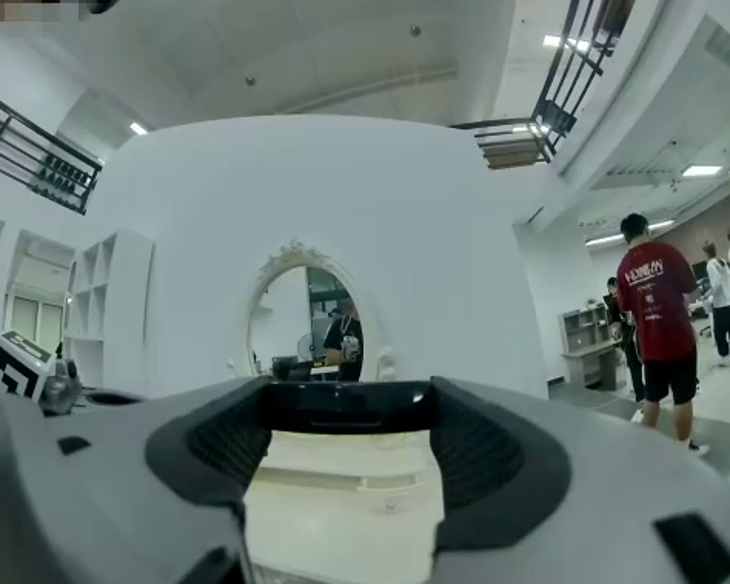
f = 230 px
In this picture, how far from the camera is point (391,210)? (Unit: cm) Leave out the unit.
85.1
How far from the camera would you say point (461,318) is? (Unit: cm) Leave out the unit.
74.9
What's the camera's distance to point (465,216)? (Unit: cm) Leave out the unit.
81.2
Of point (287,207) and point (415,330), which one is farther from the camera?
point (287,207)
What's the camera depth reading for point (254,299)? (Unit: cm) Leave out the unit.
84.5
